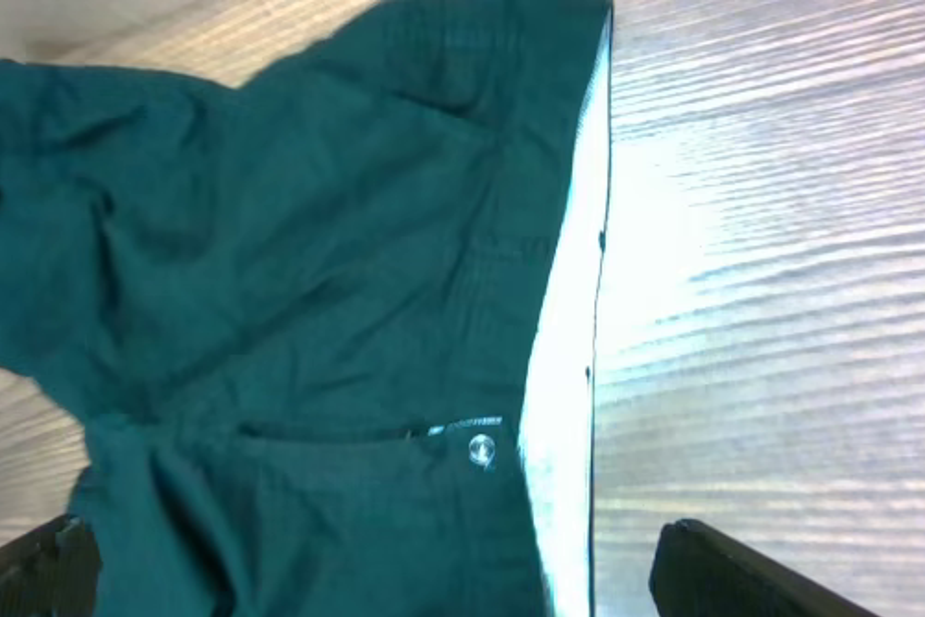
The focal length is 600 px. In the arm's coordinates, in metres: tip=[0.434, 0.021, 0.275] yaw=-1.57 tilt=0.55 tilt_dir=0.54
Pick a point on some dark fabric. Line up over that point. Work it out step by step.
Dark fabric: at (255, 268)
Spot straight below the gripper: (516, 408)
Offset right in the picture ≈ -0.164 m
Offset up in the picture ≈ 0.086 m
Picture right, in the arm's axes = (cos(yaw), sin(yaw)) = (cos(-1.57), sin(-1.57)) = (0.001, -1.000)
Picture up, in the arm's axes = (-sin(yaw), cos(yaw)) = (1.000, 0.001)
Move = offset right · picture right + offset up · picture up = -0.164 · (0.001, -1.000) + 0.086 · (1.000, 0.001) = (0.086, 0.164) m
Goal = tip + move = (0.434, 0.021) + (0.086, 0.164) = (0.520, 0.185) m
Length of the move = √(0.086² + 0.164²) = 0.185 m
Lined up before the move (within 0.02 m)? 0.185 ≥ 0.02, so no
